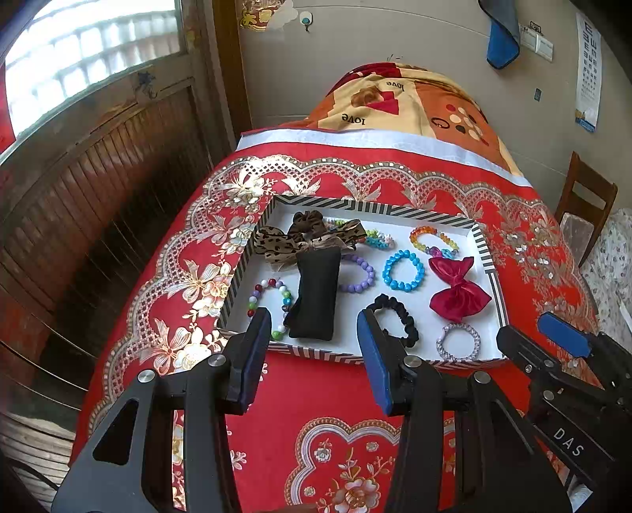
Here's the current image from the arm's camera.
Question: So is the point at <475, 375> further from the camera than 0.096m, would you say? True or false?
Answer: False.

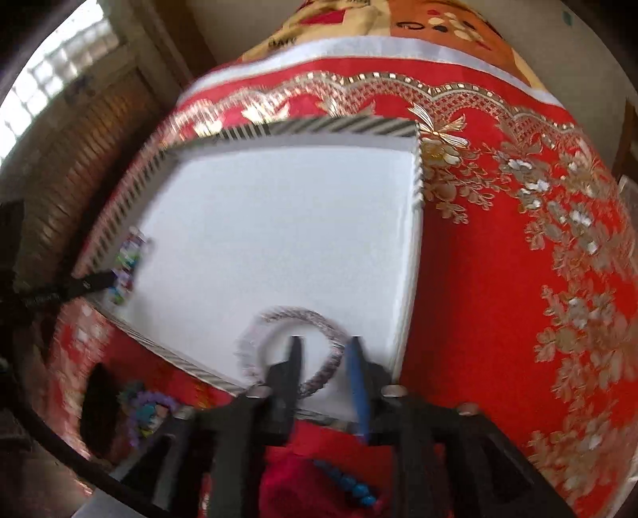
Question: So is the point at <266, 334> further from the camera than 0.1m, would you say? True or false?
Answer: True.

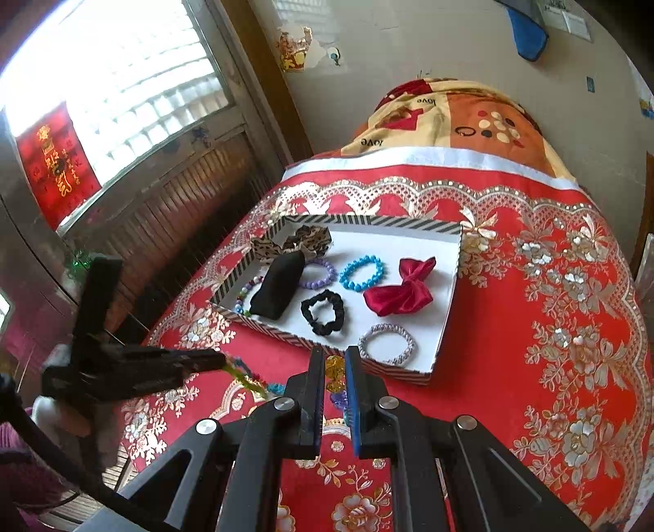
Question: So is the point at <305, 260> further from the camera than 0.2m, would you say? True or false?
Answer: True.

